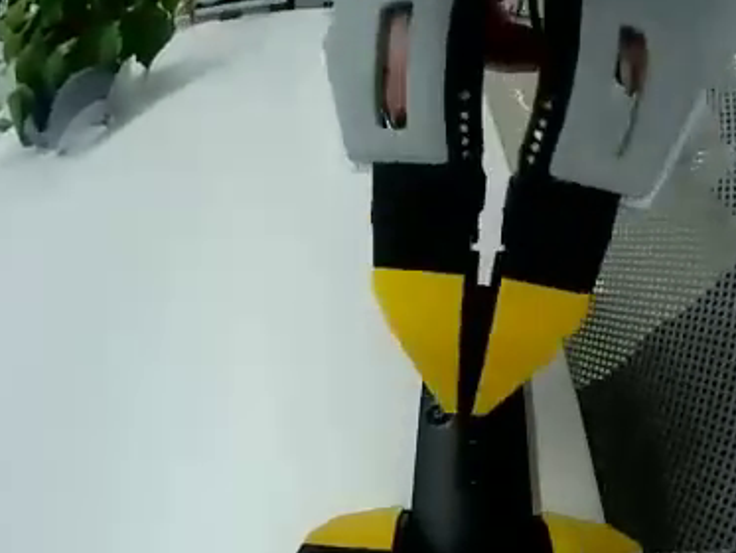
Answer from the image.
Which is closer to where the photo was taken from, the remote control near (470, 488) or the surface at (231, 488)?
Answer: the remote control near (470, 488)
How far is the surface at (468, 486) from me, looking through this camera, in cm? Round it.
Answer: 10cm
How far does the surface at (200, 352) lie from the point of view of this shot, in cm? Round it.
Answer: 17cm
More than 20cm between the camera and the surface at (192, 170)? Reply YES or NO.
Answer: YES
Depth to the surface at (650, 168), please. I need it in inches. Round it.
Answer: 3in
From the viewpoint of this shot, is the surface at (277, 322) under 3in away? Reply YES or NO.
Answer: NO
